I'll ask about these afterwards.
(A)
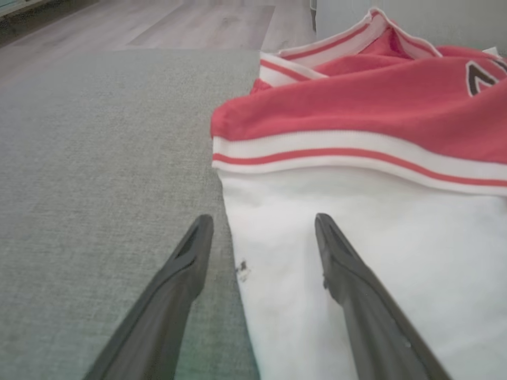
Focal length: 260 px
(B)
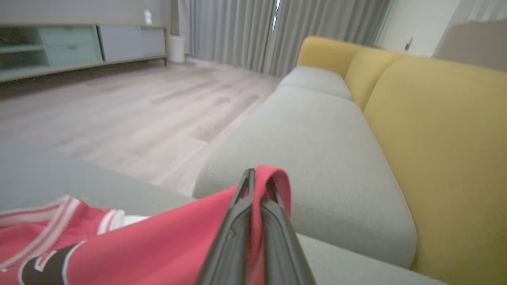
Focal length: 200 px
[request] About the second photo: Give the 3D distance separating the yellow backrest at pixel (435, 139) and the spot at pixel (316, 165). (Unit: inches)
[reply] About 13.3 inches
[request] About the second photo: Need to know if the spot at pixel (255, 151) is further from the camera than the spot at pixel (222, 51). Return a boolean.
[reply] False
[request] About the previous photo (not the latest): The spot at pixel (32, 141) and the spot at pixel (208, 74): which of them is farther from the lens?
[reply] The spot at pixel (208, 74)
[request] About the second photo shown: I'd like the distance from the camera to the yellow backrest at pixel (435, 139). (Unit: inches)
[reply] About 20.7 inches
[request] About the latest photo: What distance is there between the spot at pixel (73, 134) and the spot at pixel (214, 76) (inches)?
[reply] About 74.1 inches
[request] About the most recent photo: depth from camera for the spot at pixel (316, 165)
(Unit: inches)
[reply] About 21.1 inches
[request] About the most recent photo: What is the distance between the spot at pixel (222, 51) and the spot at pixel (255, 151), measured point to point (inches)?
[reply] About 133.8 inches
